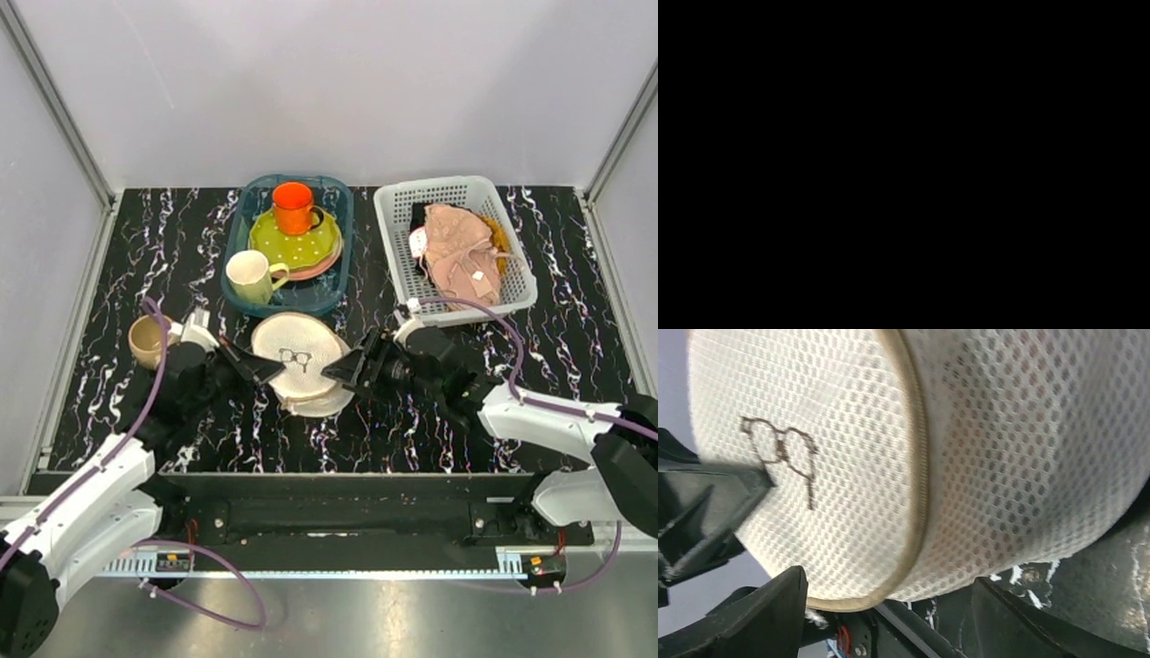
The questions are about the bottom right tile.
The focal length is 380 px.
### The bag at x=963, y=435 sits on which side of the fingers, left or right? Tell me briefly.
Going by the photo, right.

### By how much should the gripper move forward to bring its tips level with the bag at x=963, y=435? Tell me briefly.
2.9 cm from the fingertips.

